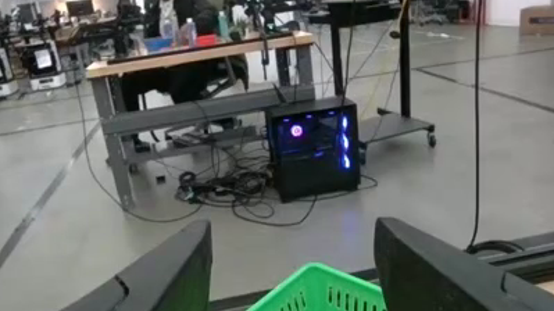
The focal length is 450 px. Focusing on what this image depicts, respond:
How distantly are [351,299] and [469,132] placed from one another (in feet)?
9.968

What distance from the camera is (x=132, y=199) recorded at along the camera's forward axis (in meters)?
2.643

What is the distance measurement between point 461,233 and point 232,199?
47.17 inches

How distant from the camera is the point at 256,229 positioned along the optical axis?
2.197 metres

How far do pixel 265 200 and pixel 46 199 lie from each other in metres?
1.439

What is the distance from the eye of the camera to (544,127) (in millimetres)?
2996

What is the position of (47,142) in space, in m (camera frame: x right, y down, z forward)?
(-2.092, -0.120, 3.959)

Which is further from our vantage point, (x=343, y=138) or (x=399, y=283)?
(x=343, y=138)

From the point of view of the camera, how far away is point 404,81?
10.009 feet

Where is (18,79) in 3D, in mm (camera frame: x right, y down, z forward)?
(-3441, -1007, 5740)

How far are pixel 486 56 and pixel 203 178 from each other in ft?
12.470

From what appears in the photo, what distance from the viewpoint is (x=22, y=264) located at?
2076 mm

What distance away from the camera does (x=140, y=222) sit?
2.368 meters

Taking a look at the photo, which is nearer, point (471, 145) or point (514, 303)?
point (514, 303)

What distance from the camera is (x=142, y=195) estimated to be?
269.6 cm

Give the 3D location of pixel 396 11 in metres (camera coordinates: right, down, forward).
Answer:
(0.668, -0.810, 2.575)

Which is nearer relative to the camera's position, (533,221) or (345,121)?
(533,221)

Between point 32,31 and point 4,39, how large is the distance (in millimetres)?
423

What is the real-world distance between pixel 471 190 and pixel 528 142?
0.769 metres

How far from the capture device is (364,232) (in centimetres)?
206.9

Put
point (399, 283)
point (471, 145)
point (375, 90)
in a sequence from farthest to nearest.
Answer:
1. point (375, 90)
2. point (471, 145)
3. point (399, 283)

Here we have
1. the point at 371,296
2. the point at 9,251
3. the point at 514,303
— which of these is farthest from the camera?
the point at 9,251

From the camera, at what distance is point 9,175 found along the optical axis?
3249 mm
